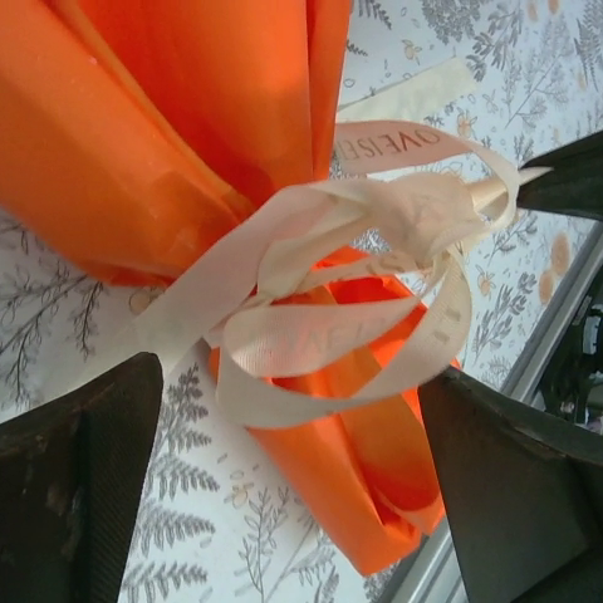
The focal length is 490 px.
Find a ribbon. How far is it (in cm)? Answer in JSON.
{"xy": [432, 216], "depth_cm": 12.5}
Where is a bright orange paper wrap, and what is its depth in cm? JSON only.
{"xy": [131, 126], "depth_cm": 12.3}
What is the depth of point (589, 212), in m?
0.151
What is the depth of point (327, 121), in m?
0.168
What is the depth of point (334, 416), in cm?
17.9
